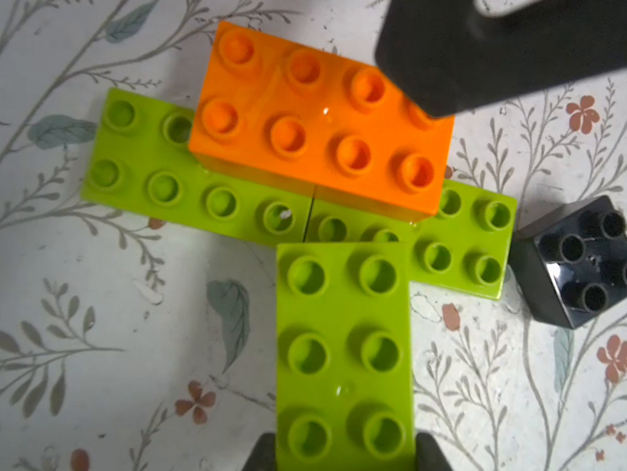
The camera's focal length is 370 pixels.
Input: Let's figure out how wide the orange lego brick near (x=303, y=119) is. Use centimetres. Answer in JSON.
Output: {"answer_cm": 3.2}
Input: From where this photo was taken, how far away is the orange lego brick near (x=303, y=119) (centimetres)? Answer in JSON.
Output: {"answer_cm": 9.2}
Input: What's the as-the-crow-flies distance from the lime green lego brick near (x=343, y=295) to the orange lego brick near (x=303, y=119) (centimetres)? Answer in JSON.
Output: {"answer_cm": 4.2}
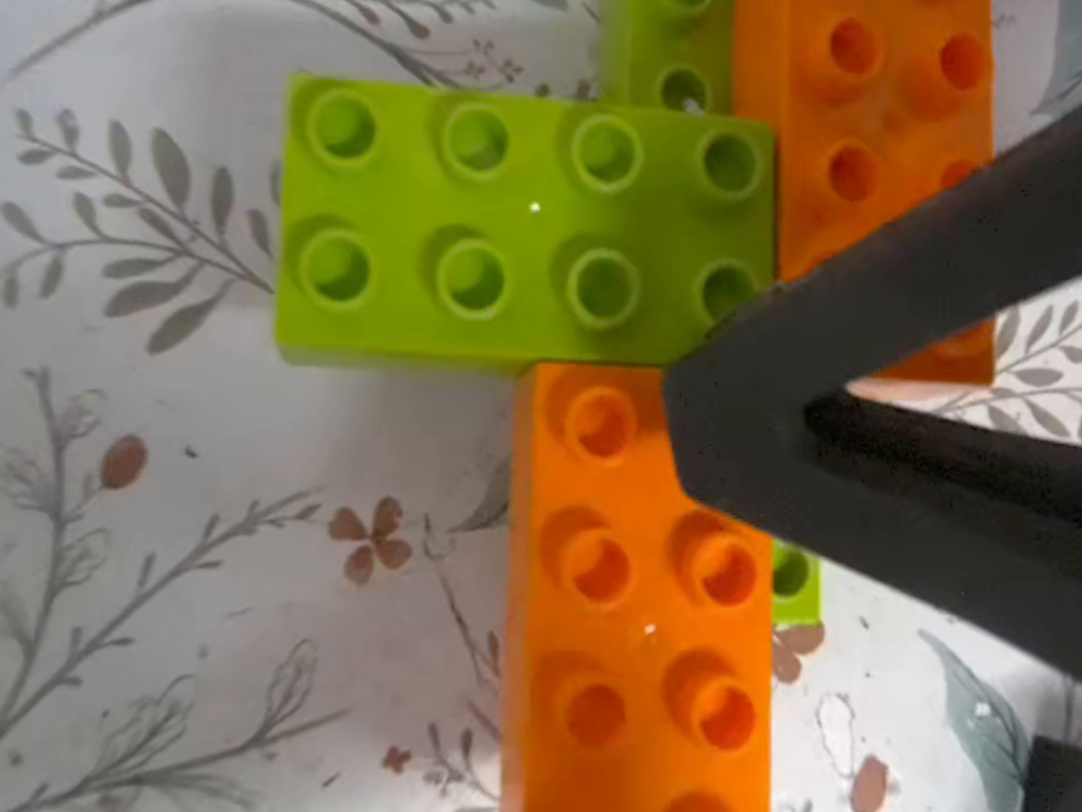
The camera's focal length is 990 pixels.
Input: Let's figure out how wide the lime green brick near (x=499, y=229) is. Use centimetres. Answer in JSON.
Output: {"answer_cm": 3.2}
Input: From where this photo was taken, how far away is the orange brick near (x=638, y=594) (centimetres)? Answer in JSON.
Output: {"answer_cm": 12.2}
Input: What's the as-the-crow-flies distance from the lime green brick near (x=499, y=229) to the orange brick near (x=638, y=594) (centimetres)? Answer in JSON.
Output: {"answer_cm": 4.6}
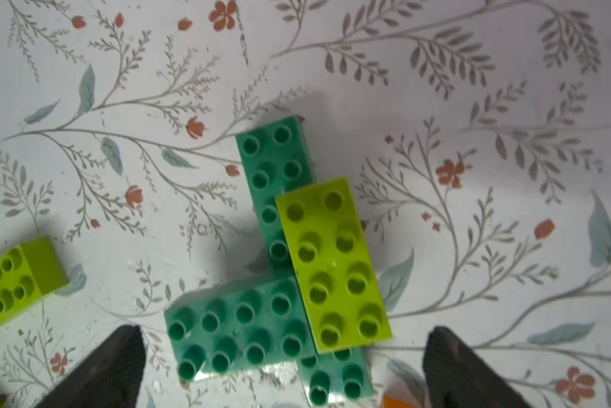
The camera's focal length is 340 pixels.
Input: From where this photo was taken, how far away is the lime green brick near (x=316, y=209) (centimetres)? Answer in JSON.
Output: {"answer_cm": 14.1}
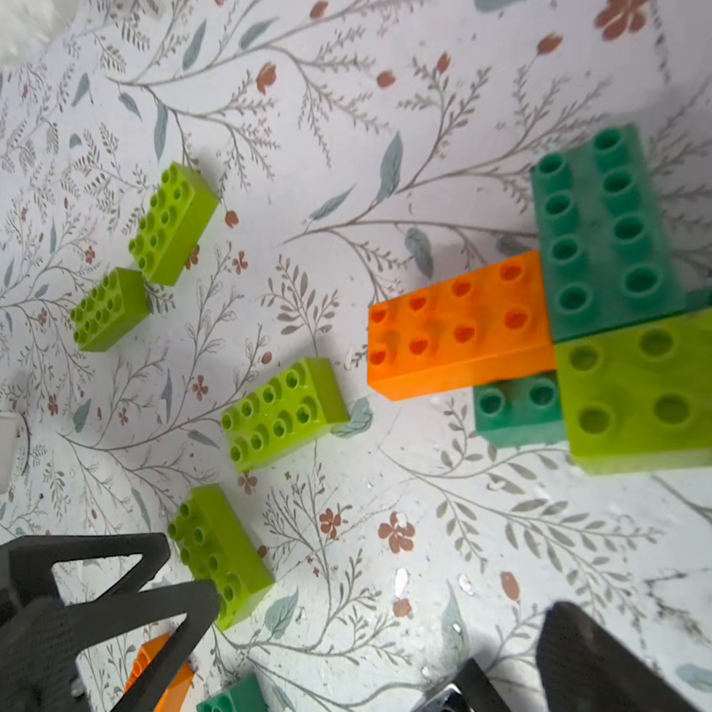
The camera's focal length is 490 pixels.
Input: From where this photo was taken, how far away is the lime green brick near (x=289, y=412) (centimetres)? Answer in JSON.
Output: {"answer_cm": 23.3}
